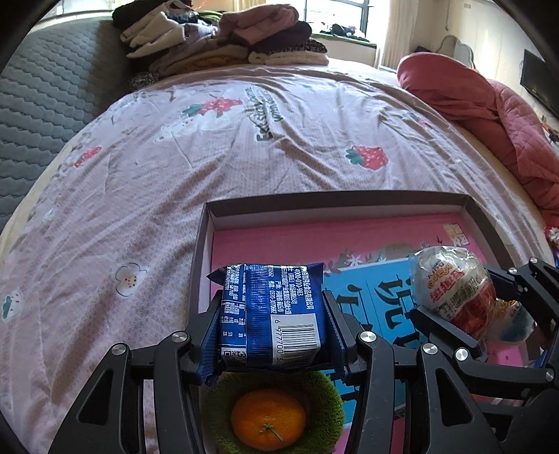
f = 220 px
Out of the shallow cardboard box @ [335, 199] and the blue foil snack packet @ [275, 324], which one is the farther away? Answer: shallow cardboard box
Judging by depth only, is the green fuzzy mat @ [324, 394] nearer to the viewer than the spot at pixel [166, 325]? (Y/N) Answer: Y.
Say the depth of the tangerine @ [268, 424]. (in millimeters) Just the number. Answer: 77
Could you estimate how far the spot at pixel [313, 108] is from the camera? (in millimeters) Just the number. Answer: 345
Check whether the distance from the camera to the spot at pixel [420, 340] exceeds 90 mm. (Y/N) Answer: Y.
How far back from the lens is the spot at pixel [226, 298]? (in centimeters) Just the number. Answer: 9.8
